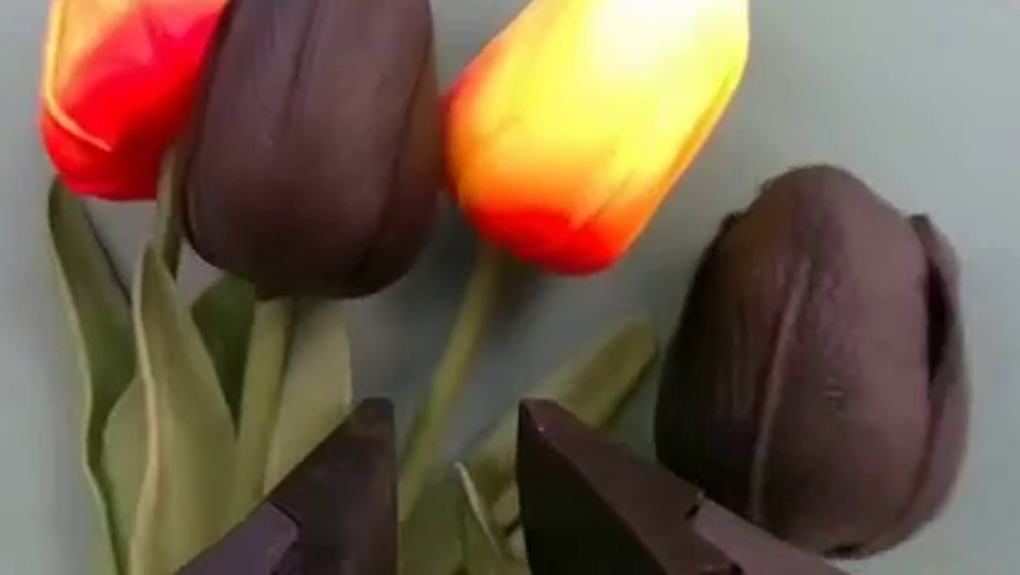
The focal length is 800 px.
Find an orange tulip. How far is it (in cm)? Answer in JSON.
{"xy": [140, 1], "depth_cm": 10.9}
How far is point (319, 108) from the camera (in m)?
0.090
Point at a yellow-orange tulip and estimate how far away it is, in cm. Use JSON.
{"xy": [590, 99], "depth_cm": 9.3}
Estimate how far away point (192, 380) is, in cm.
12.0
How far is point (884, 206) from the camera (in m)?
0.094
